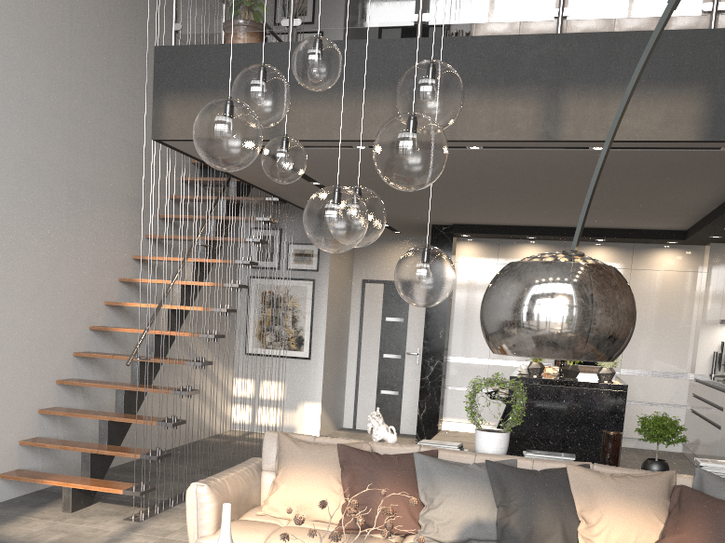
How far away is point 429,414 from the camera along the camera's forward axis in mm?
9524

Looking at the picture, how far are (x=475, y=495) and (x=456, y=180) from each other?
3013 mm

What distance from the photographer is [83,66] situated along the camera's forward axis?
6.99 m

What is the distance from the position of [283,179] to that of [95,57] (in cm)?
448

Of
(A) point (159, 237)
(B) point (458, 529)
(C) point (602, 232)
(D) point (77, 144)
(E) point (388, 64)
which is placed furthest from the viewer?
(C) point (602, 232)

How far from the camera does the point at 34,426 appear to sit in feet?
20.5

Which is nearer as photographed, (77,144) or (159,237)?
(77,144)

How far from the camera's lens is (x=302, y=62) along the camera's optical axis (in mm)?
2752

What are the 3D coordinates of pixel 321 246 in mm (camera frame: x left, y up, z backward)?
(150, 86, -3003)

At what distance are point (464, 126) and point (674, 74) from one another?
3.88ft

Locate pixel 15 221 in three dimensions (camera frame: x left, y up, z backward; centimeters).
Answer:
(256, 37, -608)

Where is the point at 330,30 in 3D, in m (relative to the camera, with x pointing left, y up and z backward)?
(0.39, 2.79, -10.32)

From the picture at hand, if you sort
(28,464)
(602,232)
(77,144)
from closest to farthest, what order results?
(28,464) → (77,144) → (602,232)

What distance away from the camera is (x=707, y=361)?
8.92m

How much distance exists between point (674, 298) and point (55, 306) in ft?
21.5

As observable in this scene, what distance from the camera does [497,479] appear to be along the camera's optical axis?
4322 mm

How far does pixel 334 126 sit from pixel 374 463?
219cm

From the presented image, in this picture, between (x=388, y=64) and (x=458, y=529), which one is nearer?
(x=458, y=529)

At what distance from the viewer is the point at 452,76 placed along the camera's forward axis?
115 inches

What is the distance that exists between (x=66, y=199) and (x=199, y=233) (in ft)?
3.71

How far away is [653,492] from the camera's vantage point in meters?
4.18

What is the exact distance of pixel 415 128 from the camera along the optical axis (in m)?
2.61

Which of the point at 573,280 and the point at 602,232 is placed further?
the point at 602,232
